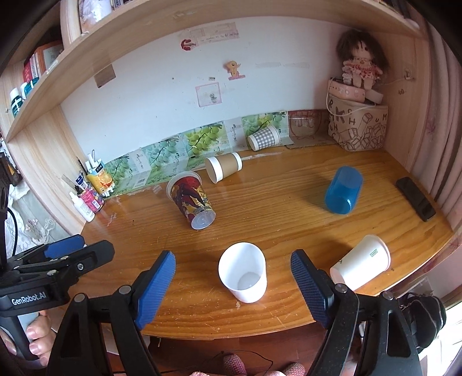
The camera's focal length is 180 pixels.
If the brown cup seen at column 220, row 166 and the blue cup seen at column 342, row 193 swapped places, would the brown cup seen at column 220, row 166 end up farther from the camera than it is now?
no

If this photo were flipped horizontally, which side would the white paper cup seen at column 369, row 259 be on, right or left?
left

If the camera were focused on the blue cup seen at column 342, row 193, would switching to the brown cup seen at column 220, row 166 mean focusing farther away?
yes

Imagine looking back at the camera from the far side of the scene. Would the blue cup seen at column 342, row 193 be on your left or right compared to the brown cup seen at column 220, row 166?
left

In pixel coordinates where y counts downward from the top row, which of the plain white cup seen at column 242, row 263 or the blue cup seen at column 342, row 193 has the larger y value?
the plain white cup

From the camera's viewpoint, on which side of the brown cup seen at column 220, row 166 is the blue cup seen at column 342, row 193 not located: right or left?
left

